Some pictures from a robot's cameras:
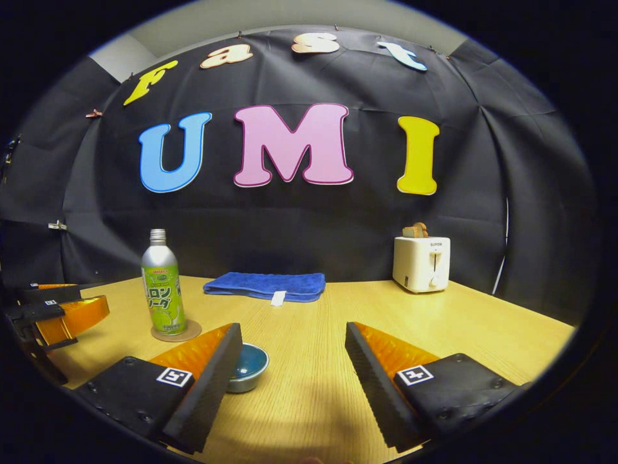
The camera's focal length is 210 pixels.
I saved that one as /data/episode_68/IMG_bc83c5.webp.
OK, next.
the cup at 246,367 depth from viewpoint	15.5 cm
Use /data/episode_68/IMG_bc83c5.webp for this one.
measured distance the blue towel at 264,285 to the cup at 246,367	41.9 cm
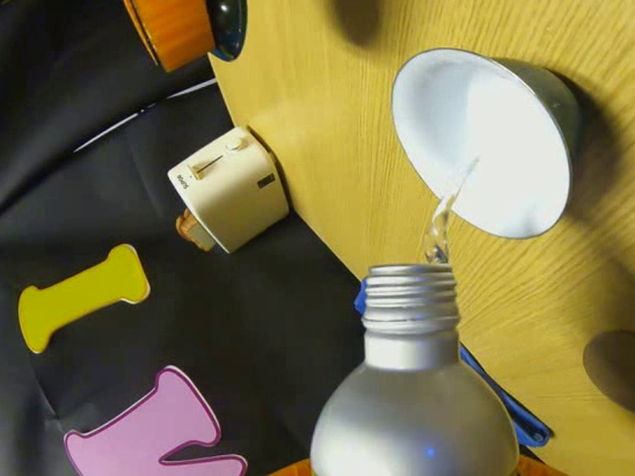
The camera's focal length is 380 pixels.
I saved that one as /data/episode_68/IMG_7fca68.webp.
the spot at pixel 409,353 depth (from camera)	8.4 cm
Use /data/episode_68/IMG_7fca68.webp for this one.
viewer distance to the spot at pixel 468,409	7.6 cm
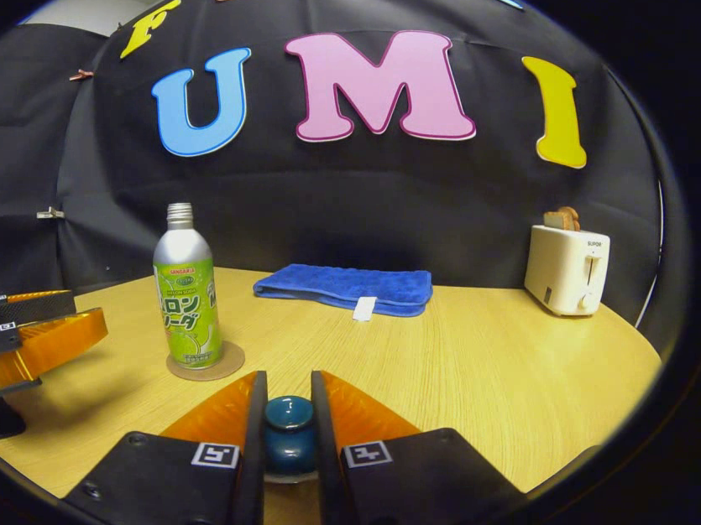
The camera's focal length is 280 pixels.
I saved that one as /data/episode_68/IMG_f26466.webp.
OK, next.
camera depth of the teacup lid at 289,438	8.7 cm
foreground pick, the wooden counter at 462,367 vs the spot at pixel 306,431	The spot at pixel 306,431
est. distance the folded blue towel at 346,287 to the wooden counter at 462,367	30.5 cm
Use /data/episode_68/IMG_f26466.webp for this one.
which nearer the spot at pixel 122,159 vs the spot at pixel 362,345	The spot at pixel 362,345
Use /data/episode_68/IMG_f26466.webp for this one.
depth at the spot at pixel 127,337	27.7 cm
